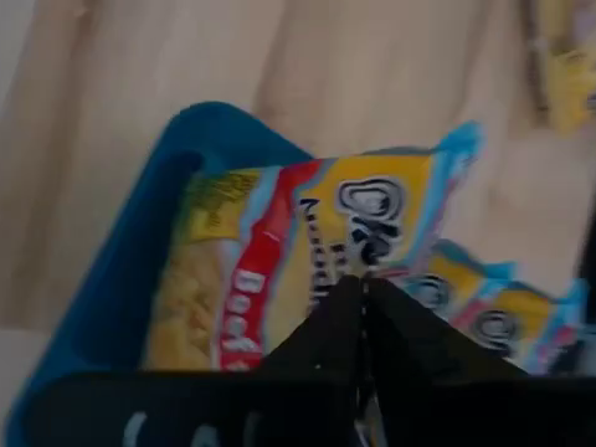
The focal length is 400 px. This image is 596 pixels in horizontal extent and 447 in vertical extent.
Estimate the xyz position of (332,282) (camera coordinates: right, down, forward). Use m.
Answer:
(0.010, 0.016, 0.111)

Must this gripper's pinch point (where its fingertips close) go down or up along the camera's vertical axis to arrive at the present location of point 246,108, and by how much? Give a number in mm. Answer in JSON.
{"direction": "up", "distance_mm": 77}

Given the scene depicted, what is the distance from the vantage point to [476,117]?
272 millimetres

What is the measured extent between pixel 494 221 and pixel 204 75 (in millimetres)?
228

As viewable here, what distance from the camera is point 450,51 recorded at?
0.255m

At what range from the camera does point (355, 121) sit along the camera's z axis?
0.229 m

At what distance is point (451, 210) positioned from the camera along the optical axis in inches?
10.65

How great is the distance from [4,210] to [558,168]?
0.372 metres

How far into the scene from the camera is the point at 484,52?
269 millimetres

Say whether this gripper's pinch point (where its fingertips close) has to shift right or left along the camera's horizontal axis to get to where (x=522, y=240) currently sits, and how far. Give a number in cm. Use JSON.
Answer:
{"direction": "right", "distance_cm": 16.2}

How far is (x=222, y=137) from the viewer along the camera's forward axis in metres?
0.194

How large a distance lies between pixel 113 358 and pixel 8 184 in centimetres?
8.3

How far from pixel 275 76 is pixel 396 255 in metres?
0.134

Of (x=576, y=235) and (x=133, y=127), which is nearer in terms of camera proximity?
(x=133, y=127)

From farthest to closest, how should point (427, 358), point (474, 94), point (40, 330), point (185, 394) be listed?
point (474, 94) > point (40, 330) > point (427, 358) > point (185, 394)

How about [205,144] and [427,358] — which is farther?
[205,144]

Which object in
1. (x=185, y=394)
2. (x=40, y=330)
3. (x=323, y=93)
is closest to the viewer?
(x=185, y=394)

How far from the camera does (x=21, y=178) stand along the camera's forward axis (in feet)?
0.542

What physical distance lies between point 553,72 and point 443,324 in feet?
0.953

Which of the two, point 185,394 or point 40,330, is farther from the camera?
point 40,330

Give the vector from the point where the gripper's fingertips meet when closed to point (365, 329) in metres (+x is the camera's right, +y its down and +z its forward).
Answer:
(-0.003, 0.005, -0.013)

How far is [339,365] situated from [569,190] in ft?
1.190

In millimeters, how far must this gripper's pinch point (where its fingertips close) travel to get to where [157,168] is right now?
119

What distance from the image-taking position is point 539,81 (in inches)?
11.74

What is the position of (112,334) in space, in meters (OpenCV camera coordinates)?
(-0.081, 0.049, 0.182)

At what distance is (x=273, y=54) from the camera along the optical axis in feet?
0.668

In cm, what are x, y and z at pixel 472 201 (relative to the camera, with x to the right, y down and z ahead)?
(12.6, -1.6, 28.0)
